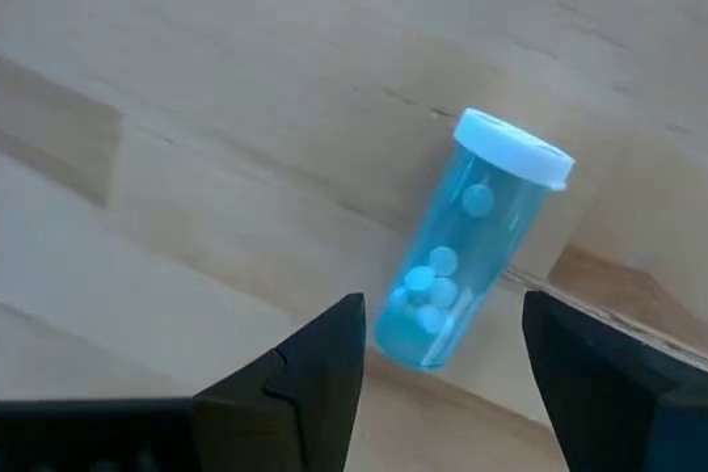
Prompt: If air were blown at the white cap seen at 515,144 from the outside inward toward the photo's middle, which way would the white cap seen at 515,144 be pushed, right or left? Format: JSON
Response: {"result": "left"}

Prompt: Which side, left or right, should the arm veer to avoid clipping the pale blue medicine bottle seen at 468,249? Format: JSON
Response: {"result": "left"}

